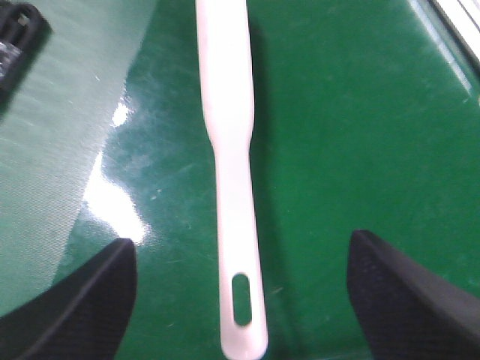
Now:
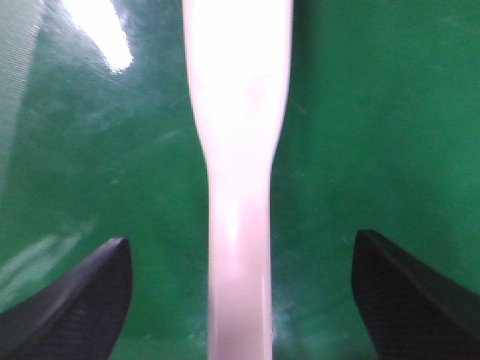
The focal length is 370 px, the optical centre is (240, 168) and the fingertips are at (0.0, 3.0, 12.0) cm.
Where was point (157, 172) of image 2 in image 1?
[181, 190]
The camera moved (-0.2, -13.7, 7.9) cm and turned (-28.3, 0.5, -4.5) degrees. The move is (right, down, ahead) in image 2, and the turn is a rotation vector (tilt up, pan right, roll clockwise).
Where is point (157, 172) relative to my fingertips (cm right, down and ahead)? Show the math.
Match in image 1: (181, 190)
Lens distortion: small
With the camera's turn undone = (181, 190) rotated by (28.3, -0.5, 4.5) degrees = (177, -9)
Shift in y = -9 - 172 = -181 px
Pixels from centre = -9 - 168 = -177 px
Depth = (focal length * move down - pixels from centre * move ahead) / shift = (370 * (-13.7) - (-177) * 7.9) / (-181) = (-5069 - (-1398.3)) / (-181) = -3670.7 / (-181) = 20.3 cm
Right of the camera = (x - centre x) * depth / focal length = (157 - 240) * 20.3 / 370 = -4.6 cm
Down from the camera = (y - centre y) * depth / focal length = (172 - 168) * 20.3 / 370 = 0.2 cm
Offset = (right, down, depth) - fingertips = (-4.6, 0.2, 20.3) - (0.0, 3.0, 12.0) = (-4.6, -2.8, 8.3) cm
Between the fingers? no
